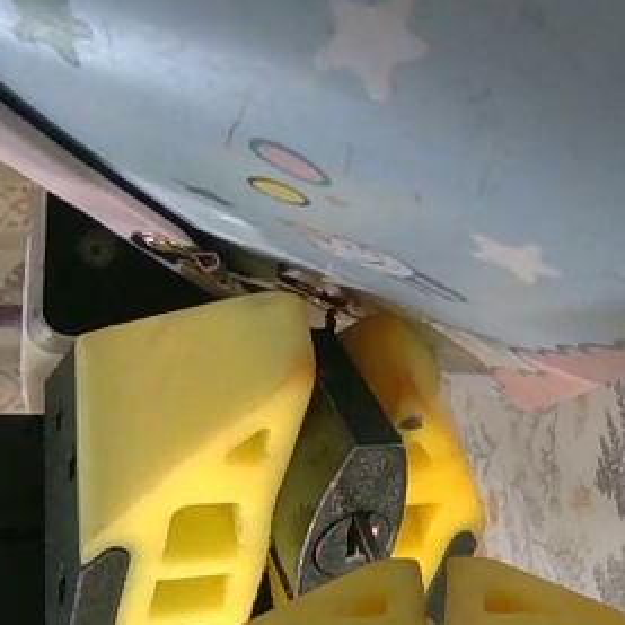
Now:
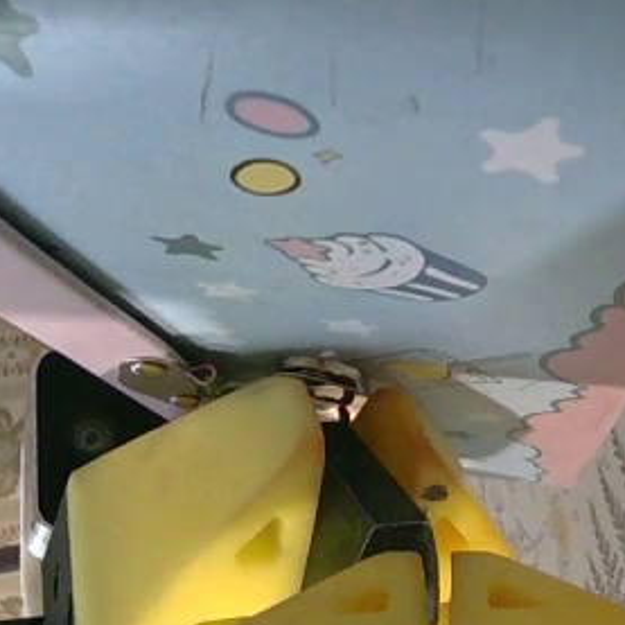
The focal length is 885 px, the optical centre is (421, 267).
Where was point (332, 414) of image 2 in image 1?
moved
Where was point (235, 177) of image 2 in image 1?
moved
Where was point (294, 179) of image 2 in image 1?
moved
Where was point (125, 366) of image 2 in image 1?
moved
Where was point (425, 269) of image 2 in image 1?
moved
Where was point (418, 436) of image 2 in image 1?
moved
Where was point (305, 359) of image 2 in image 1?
moved
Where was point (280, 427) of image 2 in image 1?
moved
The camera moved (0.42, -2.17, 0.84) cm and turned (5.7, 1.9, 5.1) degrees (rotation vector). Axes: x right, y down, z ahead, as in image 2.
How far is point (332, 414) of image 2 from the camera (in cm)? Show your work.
Same point in image 1: it moved, so can't triangulate
Estimated depth ~ 11.1 cm
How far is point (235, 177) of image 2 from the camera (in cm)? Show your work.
Same point in image 1: it moved, so can't triangulate
Estimated depth ~ 6.5 cm
